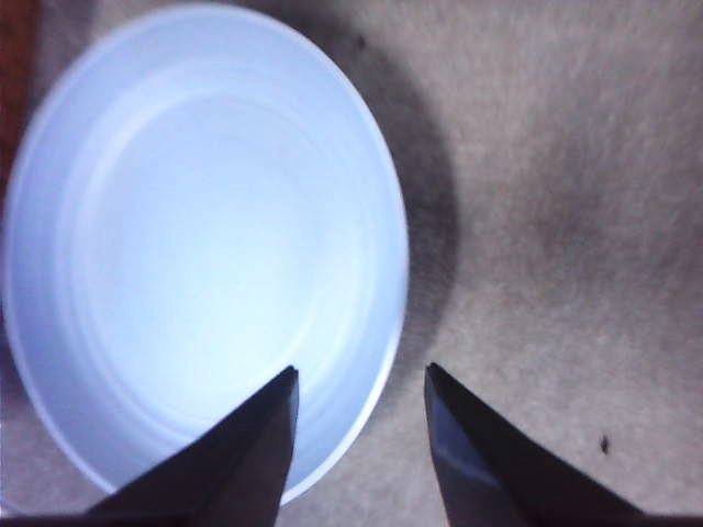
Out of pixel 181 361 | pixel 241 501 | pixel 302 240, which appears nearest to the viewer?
pixel 241 501

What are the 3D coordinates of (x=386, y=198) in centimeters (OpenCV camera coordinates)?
(0.9, -2.3, 17.6)

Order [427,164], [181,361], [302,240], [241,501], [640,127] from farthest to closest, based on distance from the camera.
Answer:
[181,361]
[302,240]
[427,164]
[640,127]
[241,501]

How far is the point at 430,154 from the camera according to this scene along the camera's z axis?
180 millimetres

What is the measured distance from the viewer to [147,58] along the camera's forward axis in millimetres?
224

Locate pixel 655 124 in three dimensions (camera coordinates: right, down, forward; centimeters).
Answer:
(9.0, -4.2, 15.3)

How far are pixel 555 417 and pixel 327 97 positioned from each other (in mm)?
142

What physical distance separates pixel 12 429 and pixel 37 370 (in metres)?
0.074

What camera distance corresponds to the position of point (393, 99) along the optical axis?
186 mm

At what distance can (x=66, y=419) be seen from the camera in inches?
8.62

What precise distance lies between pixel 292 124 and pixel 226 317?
0.087 metres

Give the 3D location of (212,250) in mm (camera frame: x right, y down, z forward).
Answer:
(-65, -5, 218)

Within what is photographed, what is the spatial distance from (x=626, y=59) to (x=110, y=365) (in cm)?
24.2

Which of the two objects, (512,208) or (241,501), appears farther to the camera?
(512,208)

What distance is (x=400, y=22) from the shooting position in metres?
0.185

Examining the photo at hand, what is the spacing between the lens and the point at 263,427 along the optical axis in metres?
0.090

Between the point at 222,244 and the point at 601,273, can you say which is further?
the point at 222,244

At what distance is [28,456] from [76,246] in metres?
0.120

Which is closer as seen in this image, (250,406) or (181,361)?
(250,406)

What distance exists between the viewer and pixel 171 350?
0.743 ft

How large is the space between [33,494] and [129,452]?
0.098 m

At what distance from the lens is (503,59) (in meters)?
0.170

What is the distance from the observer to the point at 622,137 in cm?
15.6
